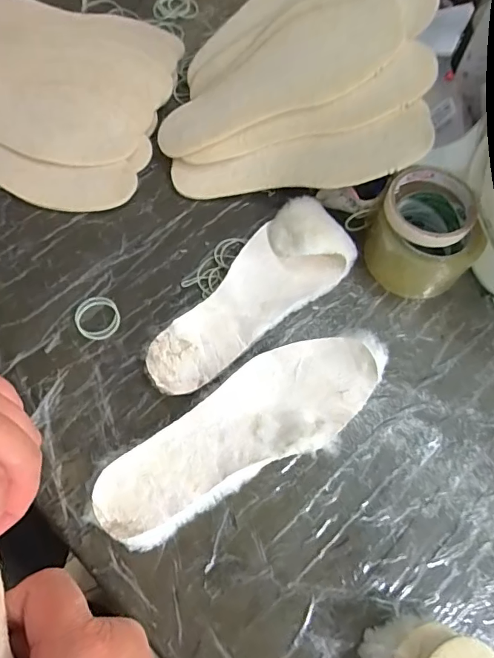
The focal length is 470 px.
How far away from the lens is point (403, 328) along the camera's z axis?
479 mm

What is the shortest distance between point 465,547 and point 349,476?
112 millimetres

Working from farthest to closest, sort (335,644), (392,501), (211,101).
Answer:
1. (211,101)
2. (392,501)
3. (335,644)

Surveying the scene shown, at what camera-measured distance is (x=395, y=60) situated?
46.5 centimetres

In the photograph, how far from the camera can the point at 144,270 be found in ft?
1.615

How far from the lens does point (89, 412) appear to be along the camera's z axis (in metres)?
0.430

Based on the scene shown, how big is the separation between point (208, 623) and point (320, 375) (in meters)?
0.226

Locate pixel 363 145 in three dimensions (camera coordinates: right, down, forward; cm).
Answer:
(11.7, -18.5, 47.0)

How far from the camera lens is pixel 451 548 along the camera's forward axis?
40.1cm

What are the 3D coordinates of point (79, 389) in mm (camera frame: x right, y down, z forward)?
(-157, 57, 437)

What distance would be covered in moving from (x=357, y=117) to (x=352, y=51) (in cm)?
6.7

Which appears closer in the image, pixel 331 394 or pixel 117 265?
pixel 331 394

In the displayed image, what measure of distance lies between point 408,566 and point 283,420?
159 mm

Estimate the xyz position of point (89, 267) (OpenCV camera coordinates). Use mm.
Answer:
(-166, -65, 490)

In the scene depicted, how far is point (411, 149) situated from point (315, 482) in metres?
0.325

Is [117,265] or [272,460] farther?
[117,265]

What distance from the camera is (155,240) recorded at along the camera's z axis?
1.666ft

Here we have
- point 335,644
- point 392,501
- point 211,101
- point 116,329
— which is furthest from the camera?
point 211,101

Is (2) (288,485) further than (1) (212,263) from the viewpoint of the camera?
No

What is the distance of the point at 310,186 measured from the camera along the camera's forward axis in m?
0.495

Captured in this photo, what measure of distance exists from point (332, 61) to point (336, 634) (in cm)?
52.7

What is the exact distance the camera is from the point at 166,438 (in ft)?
1.334

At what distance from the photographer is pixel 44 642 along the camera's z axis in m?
0.181
